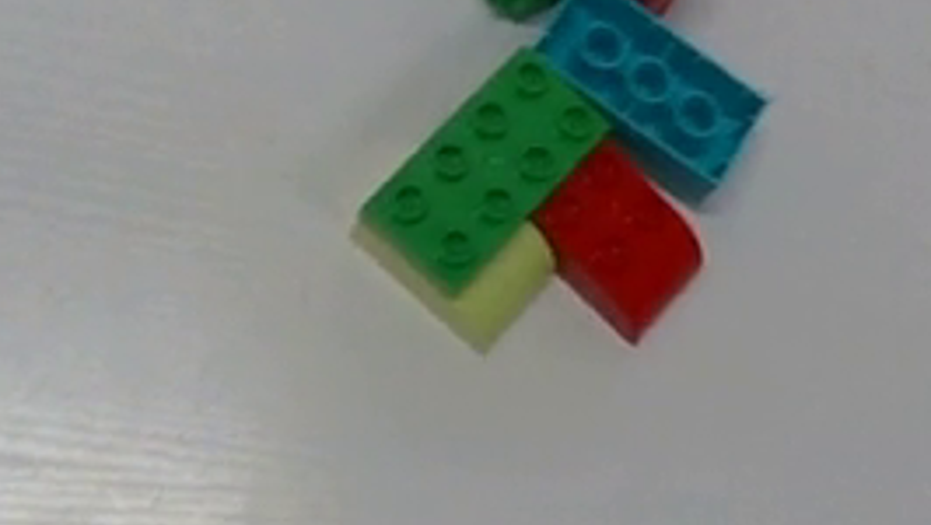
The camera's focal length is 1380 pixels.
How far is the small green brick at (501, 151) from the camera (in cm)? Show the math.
True size ≈ 6.3 cm
Edge pixels: (406, 255), (566, 83)
Size in the image = √((566 − 406)² + (255 − 83)²) = 235 px
Distance from the camera = focal length × true size ÷ size in the image = 1380 × 6.3 ÷ 235 = 37.0 cm
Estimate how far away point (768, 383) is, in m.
0.401
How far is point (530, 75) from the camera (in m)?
0.355
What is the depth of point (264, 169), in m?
0.359
